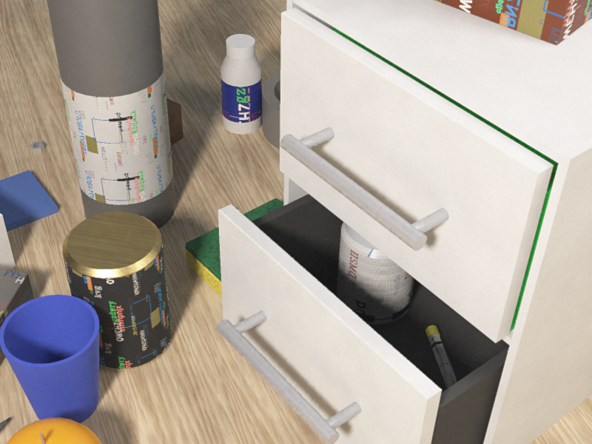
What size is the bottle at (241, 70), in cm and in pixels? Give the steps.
Actual size ≈ 10.7 cm
Endpoints: (241, 34), (241, 133)
Apparent size = 133 − 34 = 99 px
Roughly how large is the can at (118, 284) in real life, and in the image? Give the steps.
Actual size ≈ 12.6 cm
Endpoints: (106, 212), (132, 367)
Apparent size = √((132 − 106)² + (367 − 212)²) = 157 px
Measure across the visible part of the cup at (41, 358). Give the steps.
Actual size ≈ 6.4 cm
Endpoints: (7, 358), (98, 358)
Apparent size = 98 − 7 = 91 px
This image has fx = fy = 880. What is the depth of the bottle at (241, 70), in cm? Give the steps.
Distance from the camera = focal length × actual size ÷ apparent size = 880 × 10.7 ÷ 99 = 95.1 cm
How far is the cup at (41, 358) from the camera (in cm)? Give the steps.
Distance from the camera = focal length × actual size ÷ apparent size = 880 × 6.4 ÷ 91 = 61.9 cm
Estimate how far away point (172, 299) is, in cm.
76.6
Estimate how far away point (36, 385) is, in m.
0.619
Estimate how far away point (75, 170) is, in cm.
90.3
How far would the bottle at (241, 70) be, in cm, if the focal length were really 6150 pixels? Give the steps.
Distance from the camera = focal length × actual size ÷ apparent size = 6150 × 10.7 ÷ 99 = 664.7 cm
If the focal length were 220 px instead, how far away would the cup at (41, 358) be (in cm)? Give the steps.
Distance from the camera = focal length × actual size ÷ apparent size = 220 × 6.4 ÷ 91 = 15.5 cm
